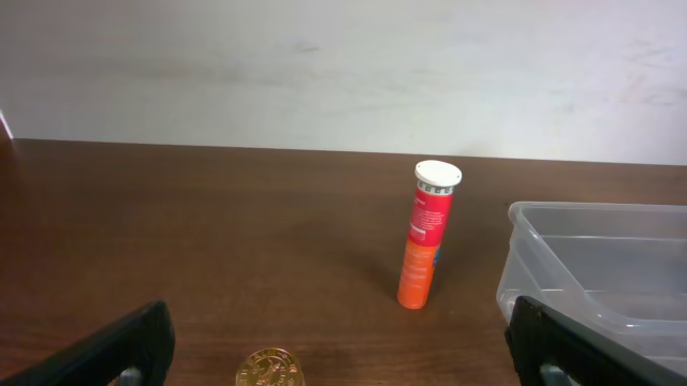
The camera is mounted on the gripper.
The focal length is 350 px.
camera-to-point (666, 70) distance ... 569 millimetres
camera-to-point (44, 366) distance ... 61 millimetres
camera-to-point (30, 315) distance ... 293 millimetres
camera-to-point (332, 63) distance ... 558 millimetres
camera-to-point (538, 135) distance ... 621 millimetres
camera-to-point (287, 308) distance ... 314 millimetres
camera range to point (528, 117) ... 605 millimetres
